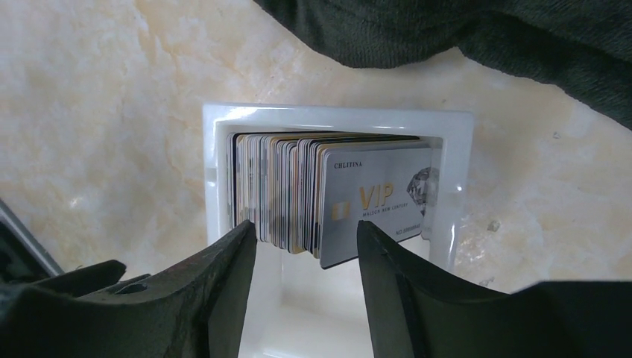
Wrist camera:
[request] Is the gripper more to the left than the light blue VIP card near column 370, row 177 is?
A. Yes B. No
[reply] A
